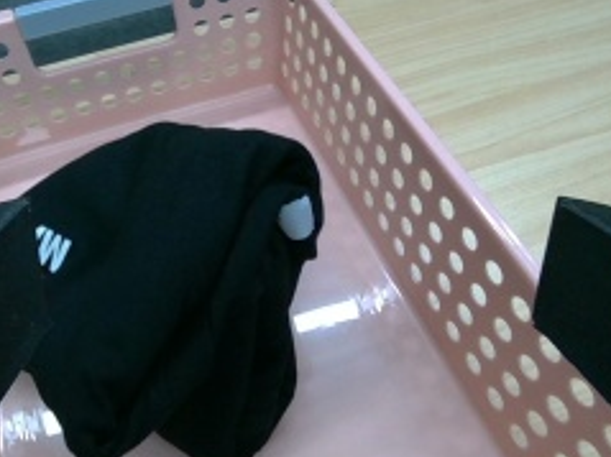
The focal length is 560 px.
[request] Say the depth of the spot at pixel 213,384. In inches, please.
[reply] 7.4 inches.
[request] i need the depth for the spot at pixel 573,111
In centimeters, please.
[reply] 35.2 centimeters.
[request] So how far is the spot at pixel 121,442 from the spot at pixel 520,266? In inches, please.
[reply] 5.4 inches.
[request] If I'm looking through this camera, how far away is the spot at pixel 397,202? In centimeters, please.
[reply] 25.2 centimeters.
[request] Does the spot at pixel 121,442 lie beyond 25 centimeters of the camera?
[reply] No.
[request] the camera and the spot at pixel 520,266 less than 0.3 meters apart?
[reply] Yes.
